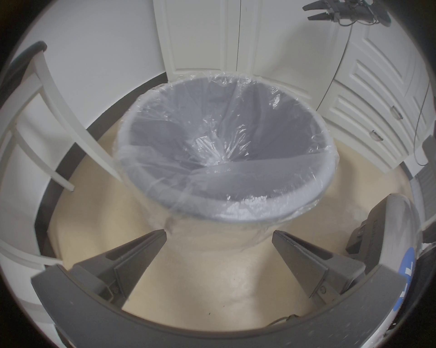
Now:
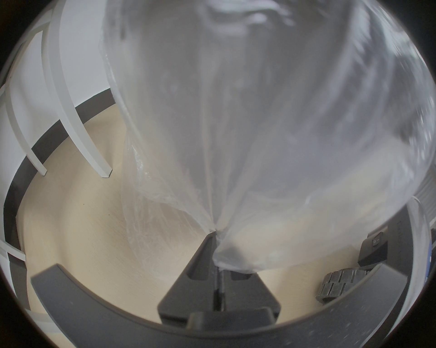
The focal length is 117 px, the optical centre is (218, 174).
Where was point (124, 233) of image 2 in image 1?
[152, 226]
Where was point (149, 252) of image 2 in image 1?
[171, 237]
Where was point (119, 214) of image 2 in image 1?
[147, 213]
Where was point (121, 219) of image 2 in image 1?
[149, 216]
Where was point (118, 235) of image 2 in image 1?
[148, 228]
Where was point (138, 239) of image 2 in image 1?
[163, 228]
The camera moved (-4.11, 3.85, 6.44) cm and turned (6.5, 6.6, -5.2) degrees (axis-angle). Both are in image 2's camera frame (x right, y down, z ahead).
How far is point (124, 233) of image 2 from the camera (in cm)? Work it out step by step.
Same point in image 1: (152, 226)
Lens distortion: too large to triangulate
Estimated depth ≈ 15.9 cm
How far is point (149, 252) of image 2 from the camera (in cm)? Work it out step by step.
Same point in image 1: (171, 237)
Lens distortion: too large to triangulate
Estimated depth ≈ 15.3 cm
